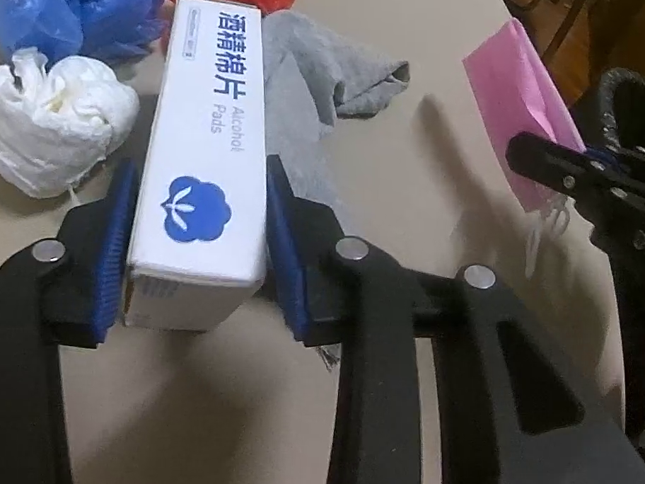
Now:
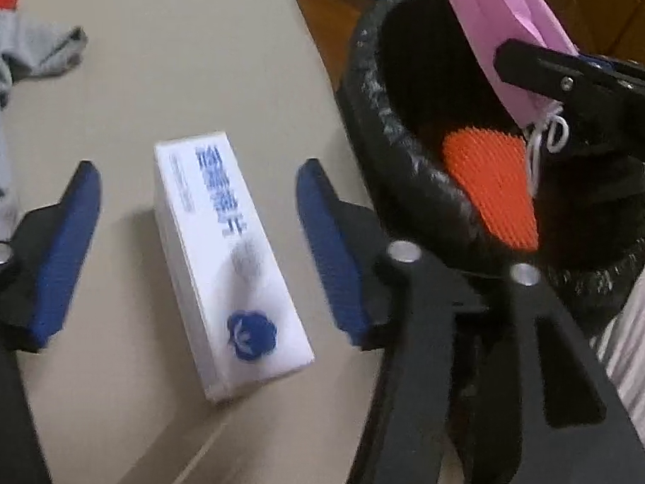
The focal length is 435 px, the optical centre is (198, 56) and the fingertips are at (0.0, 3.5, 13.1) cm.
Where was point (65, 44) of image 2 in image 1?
[384, 80]
